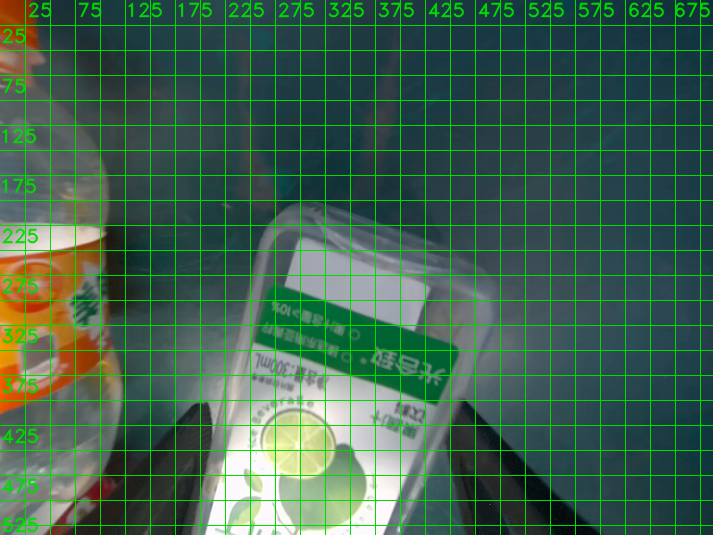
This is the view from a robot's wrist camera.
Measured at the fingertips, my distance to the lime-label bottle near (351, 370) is 3.4 cm.
